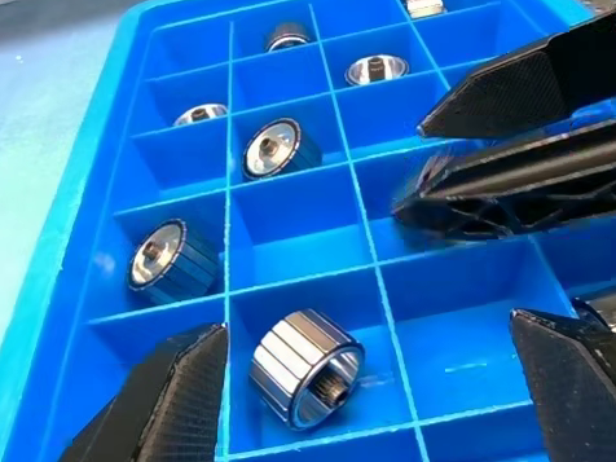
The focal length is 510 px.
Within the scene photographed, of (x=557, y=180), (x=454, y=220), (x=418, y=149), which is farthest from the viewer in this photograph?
(x=418, y=149)

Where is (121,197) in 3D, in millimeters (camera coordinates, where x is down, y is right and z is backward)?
(-14, -82, -228)

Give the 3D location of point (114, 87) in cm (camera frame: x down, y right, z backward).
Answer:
(-7.2, -9.6, -26.2)

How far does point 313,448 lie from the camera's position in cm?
14.3

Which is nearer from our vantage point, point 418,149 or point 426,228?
point 426,228

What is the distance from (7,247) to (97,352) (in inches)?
7.23

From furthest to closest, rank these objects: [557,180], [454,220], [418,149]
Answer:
1. [418,149]
2. [454,220]
3. [557,180]

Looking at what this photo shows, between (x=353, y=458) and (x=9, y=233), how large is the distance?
27.3 cm

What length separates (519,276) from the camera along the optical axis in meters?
0.186

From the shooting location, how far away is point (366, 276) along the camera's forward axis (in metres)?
0.180

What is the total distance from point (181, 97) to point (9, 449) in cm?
21.9

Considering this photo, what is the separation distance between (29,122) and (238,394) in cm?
34.8

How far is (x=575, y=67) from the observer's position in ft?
0.549

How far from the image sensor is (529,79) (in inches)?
6.86

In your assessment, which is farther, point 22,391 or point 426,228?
point 426,228

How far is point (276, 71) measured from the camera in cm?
29.6

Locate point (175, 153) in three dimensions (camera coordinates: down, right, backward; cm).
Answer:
(-3.9, -6.8, -26.7)

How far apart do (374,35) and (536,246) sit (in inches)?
6.46

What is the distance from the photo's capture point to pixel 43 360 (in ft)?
0.475

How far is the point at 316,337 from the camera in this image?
0.170 m

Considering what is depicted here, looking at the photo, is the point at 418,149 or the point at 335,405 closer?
the point at 335,405

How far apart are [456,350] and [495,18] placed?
189 mm

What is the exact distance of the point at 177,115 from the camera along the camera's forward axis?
303 millimetres
